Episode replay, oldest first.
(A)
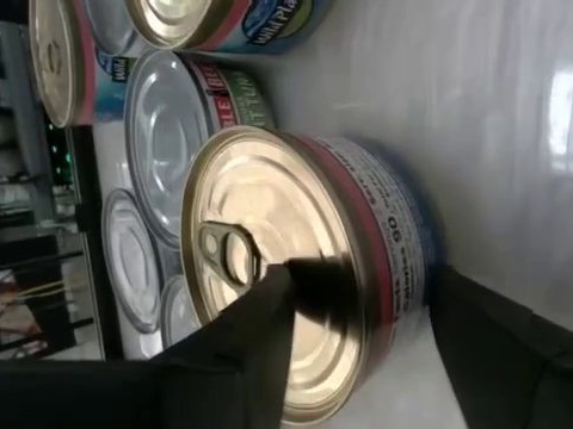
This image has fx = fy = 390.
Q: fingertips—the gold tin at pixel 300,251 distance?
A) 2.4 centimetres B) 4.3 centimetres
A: A
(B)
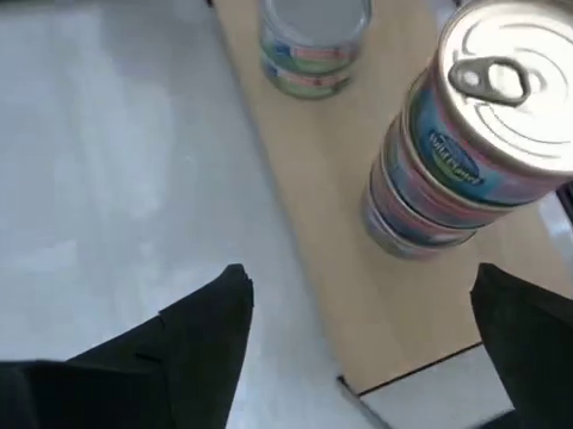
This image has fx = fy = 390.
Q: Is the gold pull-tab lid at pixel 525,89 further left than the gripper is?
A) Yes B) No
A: B
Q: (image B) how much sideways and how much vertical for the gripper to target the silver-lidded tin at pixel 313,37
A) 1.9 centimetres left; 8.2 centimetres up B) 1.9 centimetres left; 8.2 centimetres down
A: A
